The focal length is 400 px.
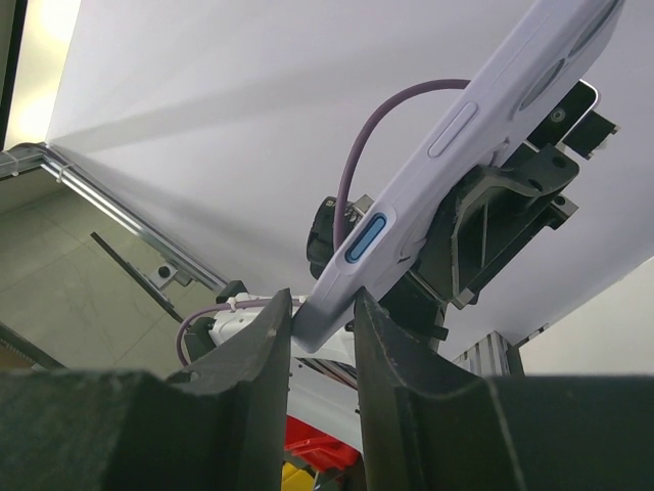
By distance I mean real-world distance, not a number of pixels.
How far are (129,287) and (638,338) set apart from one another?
3176 millimetres

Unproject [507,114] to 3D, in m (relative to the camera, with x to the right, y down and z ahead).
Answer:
(0.053, -0.040, 0.117)

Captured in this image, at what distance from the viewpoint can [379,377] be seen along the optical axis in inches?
2.82

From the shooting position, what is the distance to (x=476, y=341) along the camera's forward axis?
75.8 centimetres

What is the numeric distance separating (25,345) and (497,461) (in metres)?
3.077

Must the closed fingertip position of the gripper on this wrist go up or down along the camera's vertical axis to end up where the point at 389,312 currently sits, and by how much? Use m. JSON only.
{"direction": "down", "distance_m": 0.029}

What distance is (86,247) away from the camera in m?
3.066

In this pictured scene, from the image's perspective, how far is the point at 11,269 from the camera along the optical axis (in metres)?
2.659

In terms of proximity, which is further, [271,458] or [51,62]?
[51,62]

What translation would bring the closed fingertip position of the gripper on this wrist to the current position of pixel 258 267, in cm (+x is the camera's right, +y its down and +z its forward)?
(-14.2, 1.7, 66.5)

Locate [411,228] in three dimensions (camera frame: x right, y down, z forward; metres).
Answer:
(0.028, -0.007, 0.135)

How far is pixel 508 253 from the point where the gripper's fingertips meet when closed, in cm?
11.4

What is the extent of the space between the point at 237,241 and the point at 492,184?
0.691 metres

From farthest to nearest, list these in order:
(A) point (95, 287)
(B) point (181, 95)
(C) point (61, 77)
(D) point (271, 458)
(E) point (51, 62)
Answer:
(A) point (95, 287) > (E) point (51, 62) > (C) point (61, 77) > (B) point (181, 95) > (D) point (271, 458)

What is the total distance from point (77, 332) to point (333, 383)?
274.8 centimetres

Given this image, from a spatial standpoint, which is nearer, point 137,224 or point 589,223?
point 589,223

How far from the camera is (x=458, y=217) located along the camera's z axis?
152mm

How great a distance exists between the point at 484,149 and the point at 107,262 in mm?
3422

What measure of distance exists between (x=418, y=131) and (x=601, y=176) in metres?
0.270

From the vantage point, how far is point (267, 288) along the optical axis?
83.4 centimetres

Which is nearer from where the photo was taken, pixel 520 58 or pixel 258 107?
pixel 520 58

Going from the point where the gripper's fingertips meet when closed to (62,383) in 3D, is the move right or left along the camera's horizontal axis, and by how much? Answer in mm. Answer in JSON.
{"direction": "left", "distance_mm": 21}

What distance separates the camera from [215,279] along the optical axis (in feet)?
2.743

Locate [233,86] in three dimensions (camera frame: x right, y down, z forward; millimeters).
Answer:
(-155, -268, 650)

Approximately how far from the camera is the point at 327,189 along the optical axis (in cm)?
68.5

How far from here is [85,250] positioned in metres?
3.046

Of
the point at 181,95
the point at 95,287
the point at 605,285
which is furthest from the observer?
the point at 95,287
